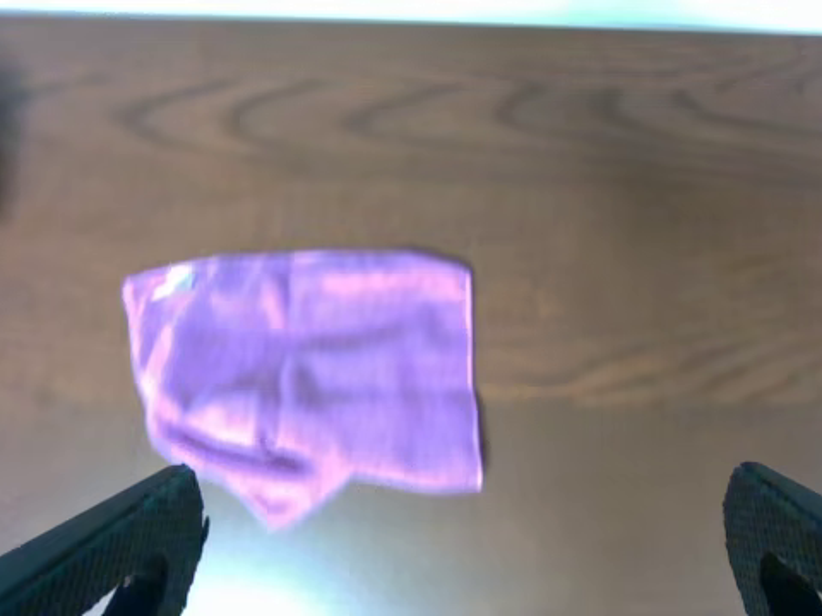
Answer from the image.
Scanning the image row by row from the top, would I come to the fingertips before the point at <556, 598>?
Yes.
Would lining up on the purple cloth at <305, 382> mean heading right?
no
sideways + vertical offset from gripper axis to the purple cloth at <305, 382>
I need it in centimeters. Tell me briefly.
Go 11.5 cm left and 15.8 cm down.
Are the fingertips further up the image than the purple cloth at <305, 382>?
No.
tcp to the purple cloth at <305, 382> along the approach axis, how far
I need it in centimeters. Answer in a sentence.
Along the gripper's pointing direction, the purple cloth at <305, 382> lies ahead of the fingertips by 28.9 cm.
